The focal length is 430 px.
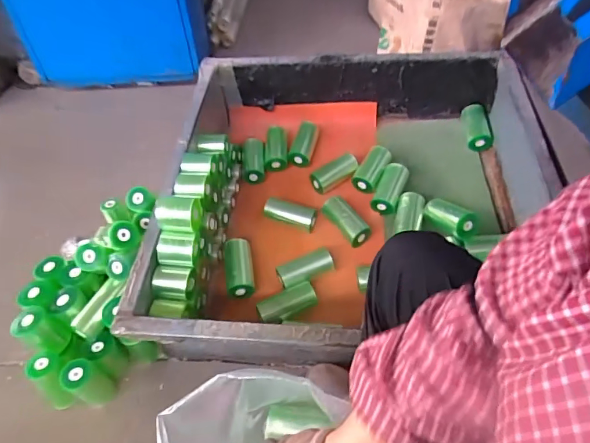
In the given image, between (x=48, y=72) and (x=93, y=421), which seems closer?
(x=93, y=421)

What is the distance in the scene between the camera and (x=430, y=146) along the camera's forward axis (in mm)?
1177

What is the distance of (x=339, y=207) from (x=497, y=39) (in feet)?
2.10

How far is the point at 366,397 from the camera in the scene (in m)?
0.39

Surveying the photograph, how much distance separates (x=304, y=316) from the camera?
870mm

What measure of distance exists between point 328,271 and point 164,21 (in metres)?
1.24

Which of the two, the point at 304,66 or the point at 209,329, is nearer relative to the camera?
the point at 209,329

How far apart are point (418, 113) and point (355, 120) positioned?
18.1 centimetres

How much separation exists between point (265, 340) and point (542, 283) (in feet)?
1.55

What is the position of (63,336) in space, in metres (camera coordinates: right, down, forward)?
(-0.457, 0.227, 0.842)

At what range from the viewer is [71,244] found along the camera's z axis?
3.593 feet

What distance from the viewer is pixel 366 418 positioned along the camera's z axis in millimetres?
383

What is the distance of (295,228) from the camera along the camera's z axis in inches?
40.26

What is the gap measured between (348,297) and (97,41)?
4.781ft

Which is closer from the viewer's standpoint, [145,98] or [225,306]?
[225,306]

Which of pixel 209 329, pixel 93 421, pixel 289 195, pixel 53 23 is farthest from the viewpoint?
pixel 53 23

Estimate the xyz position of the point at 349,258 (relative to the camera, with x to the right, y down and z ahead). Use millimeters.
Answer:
(126, 86, 992)

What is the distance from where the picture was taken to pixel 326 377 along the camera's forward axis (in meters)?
0.78

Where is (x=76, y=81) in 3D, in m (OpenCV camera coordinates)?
(-0.884, -0.566, 1.730)

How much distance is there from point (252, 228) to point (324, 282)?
0.23 metres

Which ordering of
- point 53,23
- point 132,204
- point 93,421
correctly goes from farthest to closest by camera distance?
point 53,23
point 132,204
point 93,421

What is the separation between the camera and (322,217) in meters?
1.03

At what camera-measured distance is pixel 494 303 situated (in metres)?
0.32
